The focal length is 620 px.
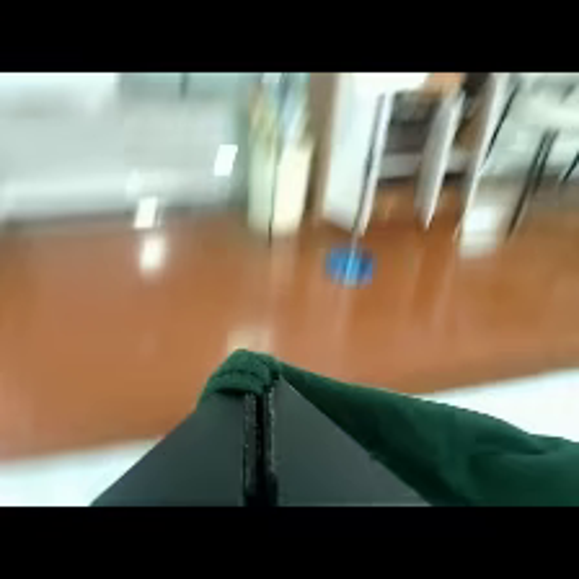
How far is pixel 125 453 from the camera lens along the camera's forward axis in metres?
0.874

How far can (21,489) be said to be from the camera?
80.5 centimetres
